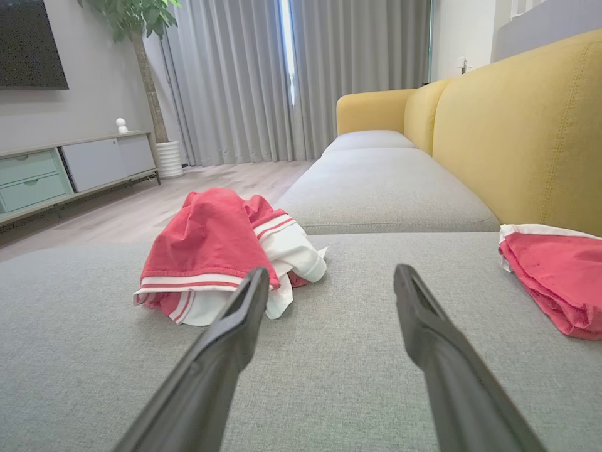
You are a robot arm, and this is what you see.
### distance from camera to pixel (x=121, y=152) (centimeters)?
It's roughly 270 cm from the lens.

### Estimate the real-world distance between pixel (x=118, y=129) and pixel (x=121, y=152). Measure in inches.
Around 23 in.

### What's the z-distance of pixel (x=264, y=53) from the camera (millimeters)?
It's about 3617 mm away.

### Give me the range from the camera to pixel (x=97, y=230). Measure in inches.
Its depth is about 78 in.

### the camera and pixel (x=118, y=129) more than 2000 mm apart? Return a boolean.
true

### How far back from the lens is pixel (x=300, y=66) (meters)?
Approximately 3.58 m.

